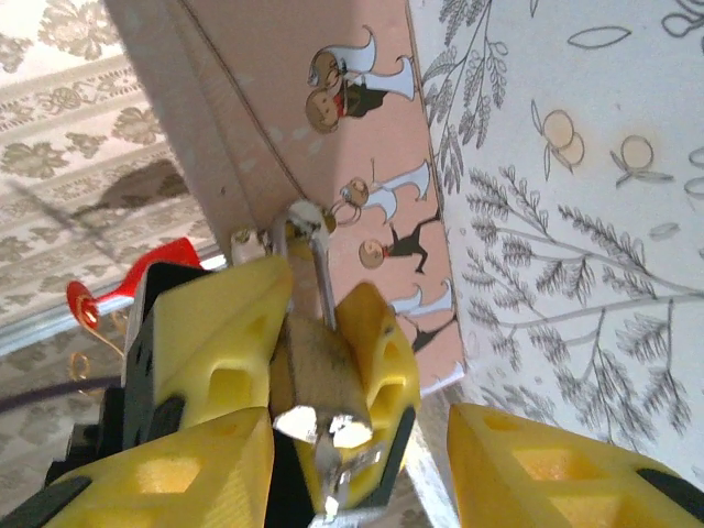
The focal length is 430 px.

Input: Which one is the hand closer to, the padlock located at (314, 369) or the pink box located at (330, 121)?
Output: padlock
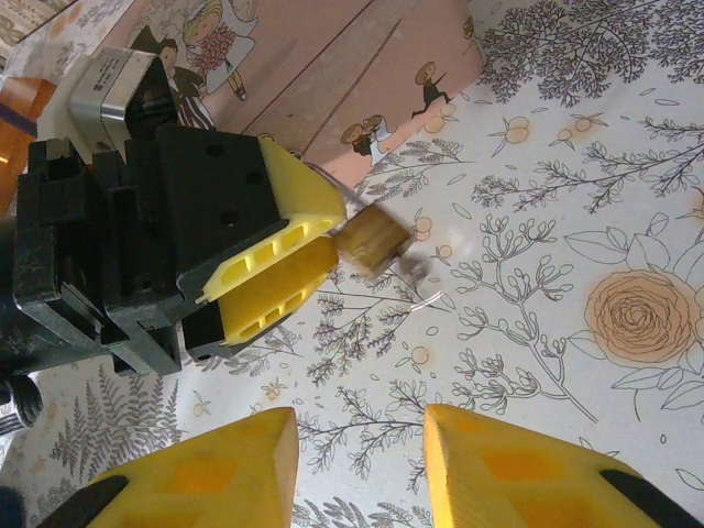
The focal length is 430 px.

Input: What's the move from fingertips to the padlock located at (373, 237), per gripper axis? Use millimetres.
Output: right: 7; up: 4; forward: 103
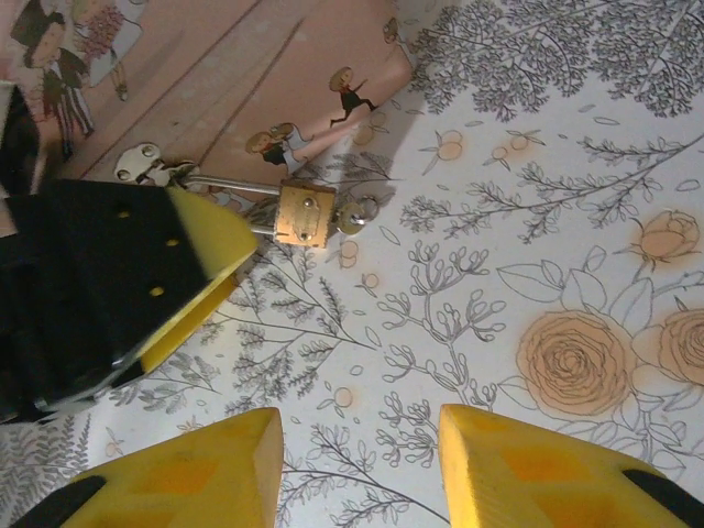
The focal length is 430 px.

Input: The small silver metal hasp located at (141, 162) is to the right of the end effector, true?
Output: no
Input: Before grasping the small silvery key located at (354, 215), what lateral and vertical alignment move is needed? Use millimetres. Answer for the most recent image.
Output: left: 0; up: 3
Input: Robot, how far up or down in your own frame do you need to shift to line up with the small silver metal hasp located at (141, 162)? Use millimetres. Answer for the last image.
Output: up: 34
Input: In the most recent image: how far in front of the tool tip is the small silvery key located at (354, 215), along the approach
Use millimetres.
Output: 134
